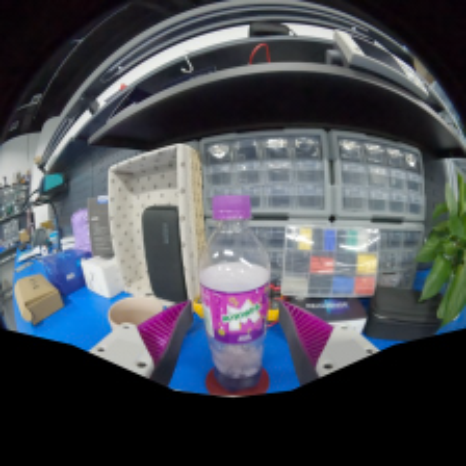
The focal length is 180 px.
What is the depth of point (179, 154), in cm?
30.1
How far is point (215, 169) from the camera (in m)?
0.382
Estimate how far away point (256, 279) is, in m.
0.124
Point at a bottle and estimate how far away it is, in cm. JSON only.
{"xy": [236, 265], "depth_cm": 12.2}
